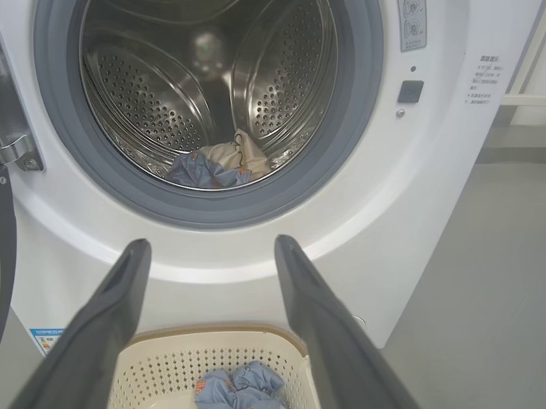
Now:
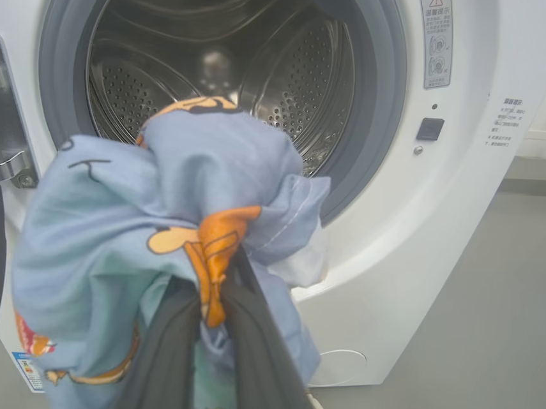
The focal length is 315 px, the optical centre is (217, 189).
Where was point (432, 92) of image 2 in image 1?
[409, 55]
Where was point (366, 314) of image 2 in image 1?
[362, 277]
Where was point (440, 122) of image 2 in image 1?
[419, 84]
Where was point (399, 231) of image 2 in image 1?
[387, 194]
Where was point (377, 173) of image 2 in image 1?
[362, 138]
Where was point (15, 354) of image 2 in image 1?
[32, 330]
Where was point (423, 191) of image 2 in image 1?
[408, 154]
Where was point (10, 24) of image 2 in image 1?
[4, 16]
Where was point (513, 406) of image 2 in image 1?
[514, 364]
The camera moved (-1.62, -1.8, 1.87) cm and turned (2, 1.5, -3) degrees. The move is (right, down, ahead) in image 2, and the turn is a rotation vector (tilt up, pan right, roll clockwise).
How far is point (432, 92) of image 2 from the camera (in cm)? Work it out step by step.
In image 1: (409, 55)
Lens distortion: small
Corrected for the turn = (409, 55) rotated by (-2, -1.5, 3) degrees = (402, 79)
Shift in x = 402 - 432 = -30 px
Pixels from centre = 402 - 217 = 185 px
Depth = (focal length * move right - pixels from centre * move ahead) / shift = (315 * (-1.62) - 185 * 1.87) / (-30) = (-510.3 - 345.95) / (-30) = -856.25 / (-30) = 28.5 cm
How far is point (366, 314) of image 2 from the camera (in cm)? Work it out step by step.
In image 1: (362, 277)
Lens distortion: small
Corrected for the turn = (362, 277) rotated by (-2, -1.5, 3) degrees = (349, 295)
Shift in y = 295 - 314 = -19 px
Pixels from centre = 295 - 189 = 106 px
Depth = (focal length * move down - pixels from centre * move ahead) / shift = (315 * (-1.8) - 106 * 1.87) / (-19) = (-567 - 198.22) / (-19) = -765.22 / (-19) = 40.3 cm
